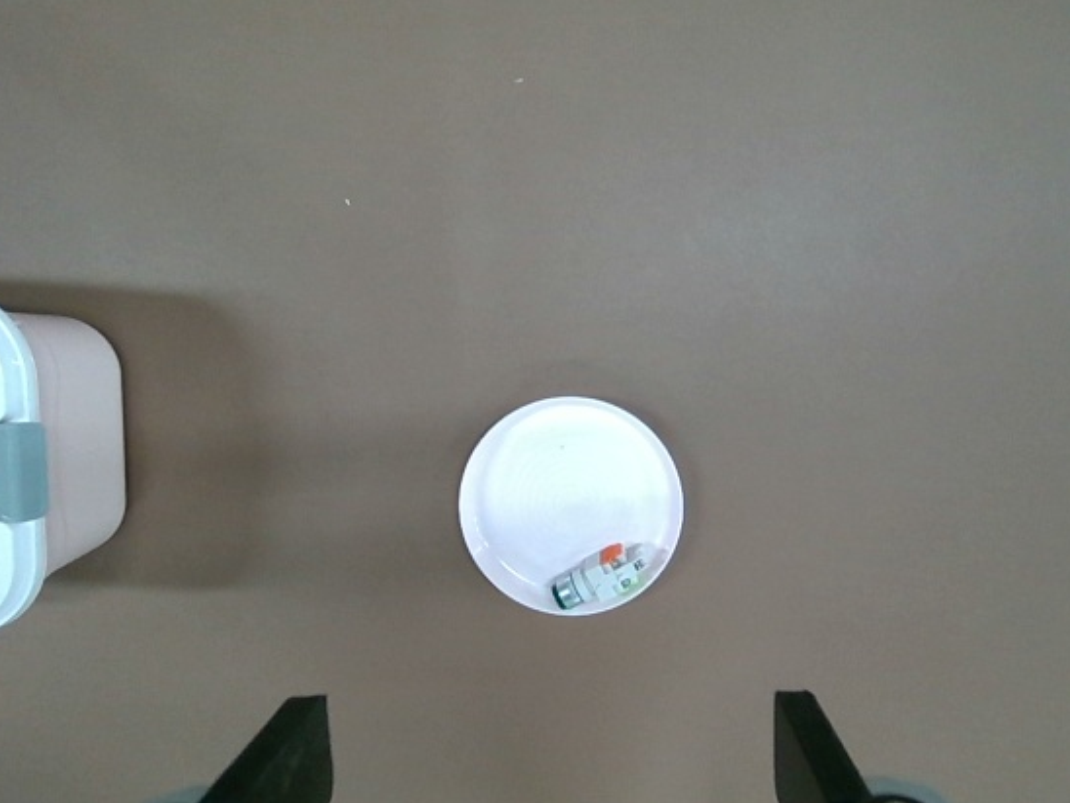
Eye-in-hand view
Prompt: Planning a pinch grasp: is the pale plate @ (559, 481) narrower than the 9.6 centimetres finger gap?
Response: No

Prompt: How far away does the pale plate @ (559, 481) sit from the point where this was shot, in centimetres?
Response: Estimated at 62.9 centimetres.

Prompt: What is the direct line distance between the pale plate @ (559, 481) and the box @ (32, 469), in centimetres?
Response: 36.6 centimetres

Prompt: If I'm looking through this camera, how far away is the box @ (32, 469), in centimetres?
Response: It's roughly 49.0 centimetres from the lens.

